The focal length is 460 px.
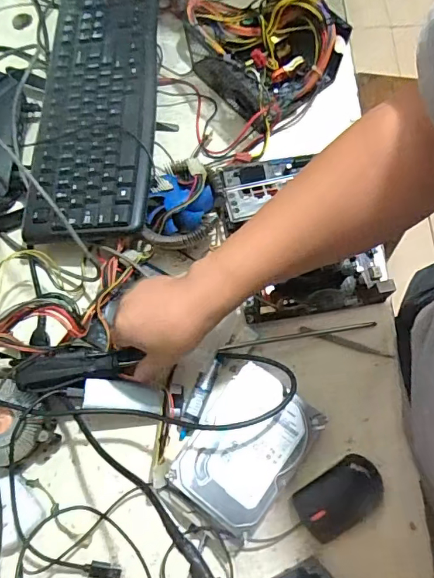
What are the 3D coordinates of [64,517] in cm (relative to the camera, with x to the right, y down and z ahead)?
(-15.9, 23.8, 46.7)

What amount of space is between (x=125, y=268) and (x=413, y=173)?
12.77 inches

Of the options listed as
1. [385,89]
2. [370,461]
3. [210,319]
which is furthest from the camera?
[385,89]

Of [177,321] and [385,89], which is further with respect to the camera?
[385,89]

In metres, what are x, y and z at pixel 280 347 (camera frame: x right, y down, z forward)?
(0.073, 0.068, 0.532)

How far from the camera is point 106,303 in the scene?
51.8cm

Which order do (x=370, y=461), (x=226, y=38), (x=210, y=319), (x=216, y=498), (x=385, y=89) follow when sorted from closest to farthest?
1. (x=210, y=319)
2. (x=216, y=498)
3. (x=370, y=461)
4. (x=226, y=38)
5. (x=385, y=89)

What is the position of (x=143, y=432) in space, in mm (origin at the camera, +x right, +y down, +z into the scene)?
(-82, 160, 505)

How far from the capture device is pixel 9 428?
459mm

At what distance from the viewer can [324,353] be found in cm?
53.8

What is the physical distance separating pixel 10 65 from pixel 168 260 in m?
0.34

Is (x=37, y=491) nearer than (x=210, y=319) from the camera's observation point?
No

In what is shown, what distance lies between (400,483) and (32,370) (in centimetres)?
39.9

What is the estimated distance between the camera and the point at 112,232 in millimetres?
527

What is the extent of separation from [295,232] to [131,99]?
0.34 m

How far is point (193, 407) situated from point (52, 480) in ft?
0.55

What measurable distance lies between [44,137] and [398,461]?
559mm

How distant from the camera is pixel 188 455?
1.488 feet

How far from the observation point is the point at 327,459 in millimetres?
495

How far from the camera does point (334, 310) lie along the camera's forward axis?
0.55m

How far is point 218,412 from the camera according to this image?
18.97 inches

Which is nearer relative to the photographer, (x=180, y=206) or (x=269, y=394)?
(x=269, y=394)

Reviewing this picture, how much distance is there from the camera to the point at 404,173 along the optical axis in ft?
1.13
